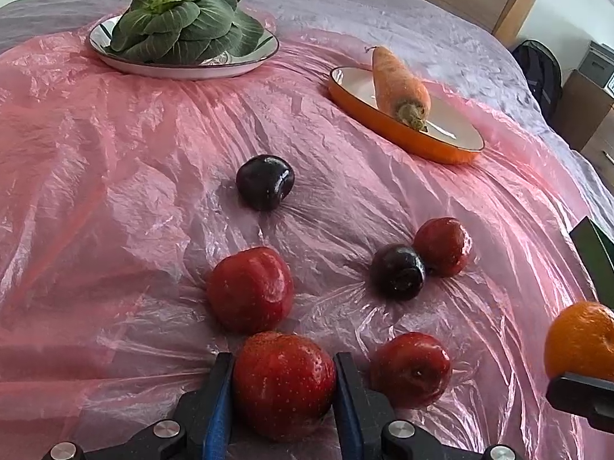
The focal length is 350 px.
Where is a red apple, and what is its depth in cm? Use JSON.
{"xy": [283, 380], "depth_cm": 9.5}
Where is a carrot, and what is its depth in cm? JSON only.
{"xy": [403, 98], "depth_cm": 25.7}
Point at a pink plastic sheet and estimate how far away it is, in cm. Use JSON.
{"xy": [37, 234], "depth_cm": 11.3}
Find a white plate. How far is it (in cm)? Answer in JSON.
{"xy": [223, 65], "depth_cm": 24.6}
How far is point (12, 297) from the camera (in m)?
0.10
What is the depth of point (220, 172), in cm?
16.9
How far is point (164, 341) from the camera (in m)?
0.11
